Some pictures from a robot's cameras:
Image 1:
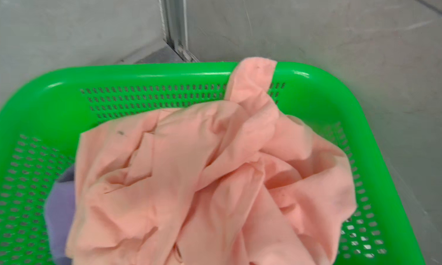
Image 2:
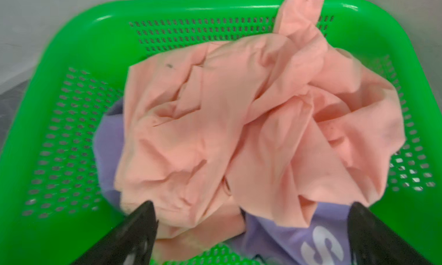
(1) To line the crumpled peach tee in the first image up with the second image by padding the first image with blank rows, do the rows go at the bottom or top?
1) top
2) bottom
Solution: 2
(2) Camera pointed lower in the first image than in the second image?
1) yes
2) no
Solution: 2
